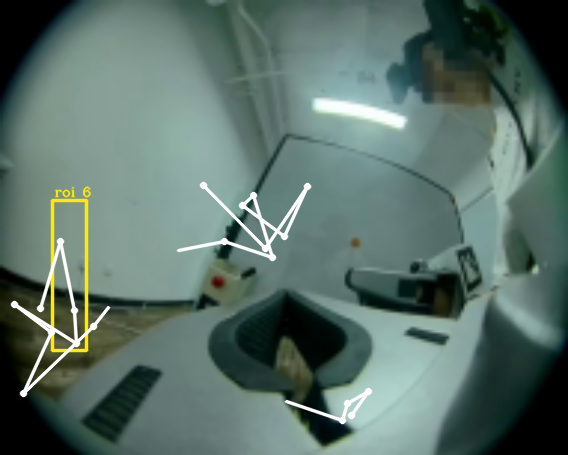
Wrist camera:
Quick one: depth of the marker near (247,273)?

0.340 m

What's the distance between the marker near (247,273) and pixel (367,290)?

0.289 m

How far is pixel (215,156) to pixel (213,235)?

1.294 m

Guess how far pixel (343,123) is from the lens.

2.005 m

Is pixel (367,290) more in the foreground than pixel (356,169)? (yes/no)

yes

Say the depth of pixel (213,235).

2.198 m

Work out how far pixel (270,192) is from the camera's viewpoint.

0.559 m

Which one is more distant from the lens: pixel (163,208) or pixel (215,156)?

pixel (215,156)

